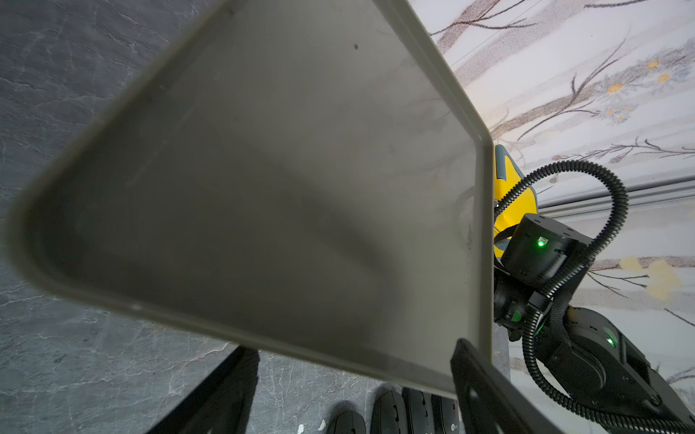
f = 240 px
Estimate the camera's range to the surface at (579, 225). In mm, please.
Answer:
743 mm.
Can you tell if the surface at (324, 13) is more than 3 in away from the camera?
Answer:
Yes.
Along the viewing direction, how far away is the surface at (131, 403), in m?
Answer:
0.192 m.
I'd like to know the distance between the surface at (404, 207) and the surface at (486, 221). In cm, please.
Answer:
8.6 cm.
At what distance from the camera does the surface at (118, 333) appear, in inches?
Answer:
7.7 in.
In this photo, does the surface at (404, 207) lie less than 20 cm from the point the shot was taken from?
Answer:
Yes.
